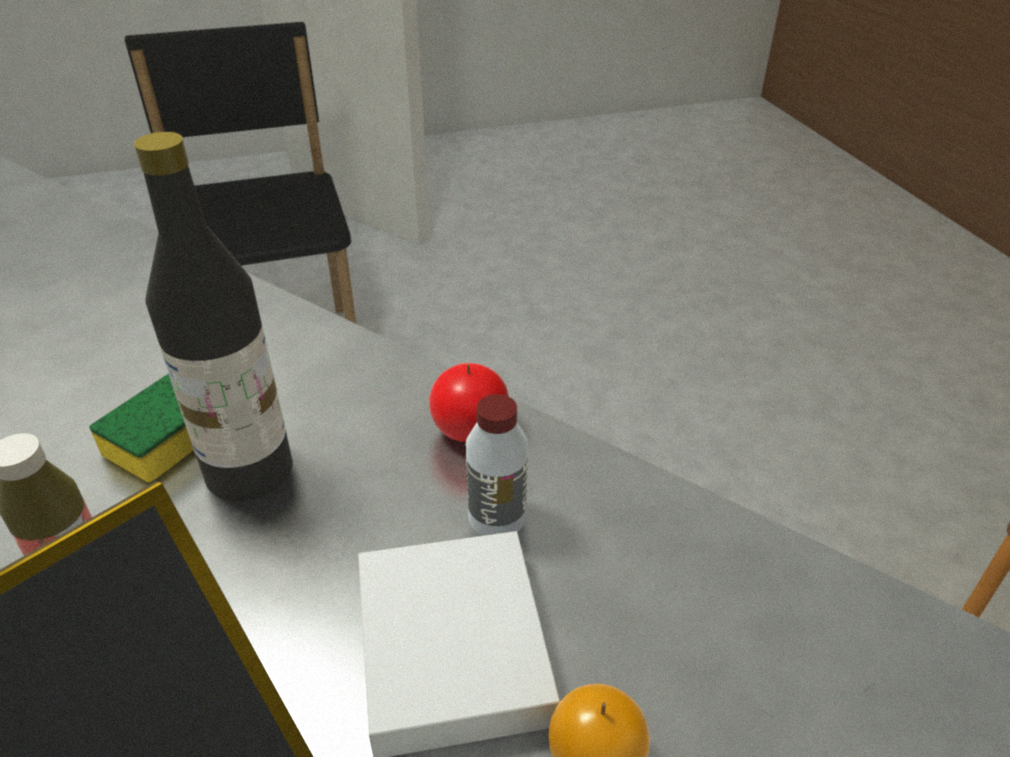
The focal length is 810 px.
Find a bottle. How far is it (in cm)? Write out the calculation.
Pixel: (497, 468)
Edges: (466, 465), (527, 465)
Size in pixels = 527 - 466 = 61 px
True size ≈ 4.6 cm
Depth = focal length · true size / size in pixels = 810 · 4.6 / 61 = 61.1 cm
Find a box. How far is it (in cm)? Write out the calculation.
Pixel: (452, 645)
Edges: (438, 541), (467, 742)
Size in pixels = √((467 - 438)² + (742 - 541)²) = 203 px
True size ≈ 14.4 cm
Depth = focal length · true size / size in pixels = 810 · 14.4 / 203 = 57.5 cm
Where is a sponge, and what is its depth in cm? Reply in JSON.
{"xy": [145, 432], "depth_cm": 69.5}
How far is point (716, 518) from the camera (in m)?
0.670
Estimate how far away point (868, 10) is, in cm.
320.7
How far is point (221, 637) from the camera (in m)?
0.444
